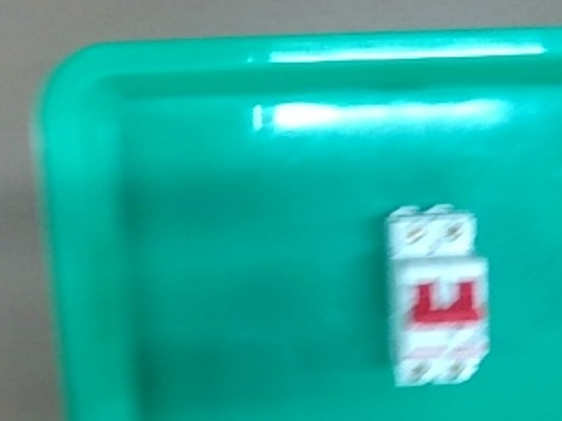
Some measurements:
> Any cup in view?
No
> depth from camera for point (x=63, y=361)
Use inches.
About 14.1 in
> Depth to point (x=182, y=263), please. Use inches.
About 14.5 in
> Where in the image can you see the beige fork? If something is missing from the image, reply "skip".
skip
